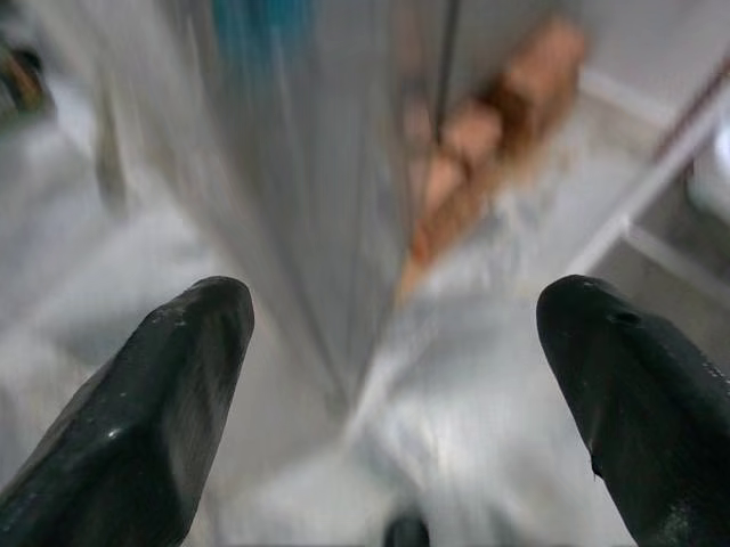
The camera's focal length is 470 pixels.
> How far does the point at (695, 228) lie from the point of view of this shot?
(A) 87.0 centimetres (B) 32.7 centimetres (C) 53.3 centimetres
(A)
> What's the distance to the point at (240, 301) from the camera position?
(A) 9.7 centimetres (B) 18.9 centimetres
(A)
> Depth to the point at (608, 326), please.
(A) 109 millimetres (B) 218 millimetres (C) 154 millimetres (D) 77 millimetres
(D)
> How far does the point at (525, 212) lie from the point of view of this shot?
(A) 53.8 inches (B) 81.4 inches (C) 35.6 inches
(C)
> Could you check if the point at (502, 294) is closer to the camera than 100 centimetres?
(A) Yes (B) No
(A)
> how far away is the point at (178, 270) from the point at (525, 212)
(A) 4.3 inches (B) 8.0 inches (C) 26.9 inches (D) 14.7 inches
(C)
